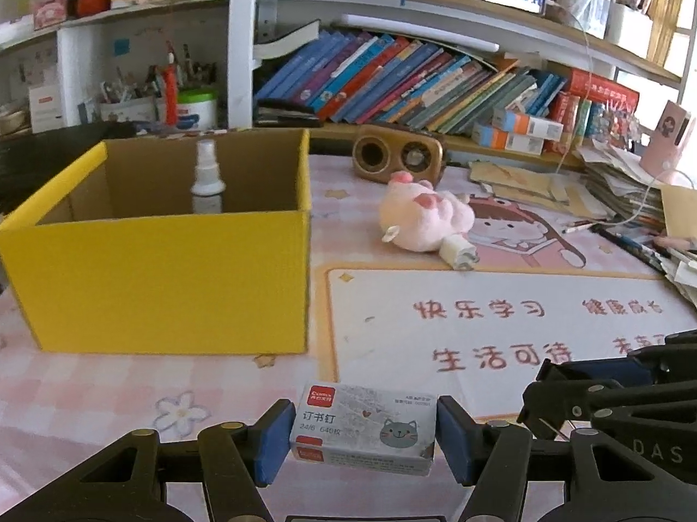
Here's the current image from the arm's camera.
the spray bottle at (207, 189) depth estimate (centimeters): 35.2
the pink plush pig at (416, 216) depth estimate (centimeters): 39.1
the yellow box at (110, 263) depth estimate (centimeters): 22.8
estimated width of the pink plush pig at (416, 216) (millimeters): 67
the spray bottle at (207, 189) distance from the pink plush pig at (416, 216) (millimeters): 204
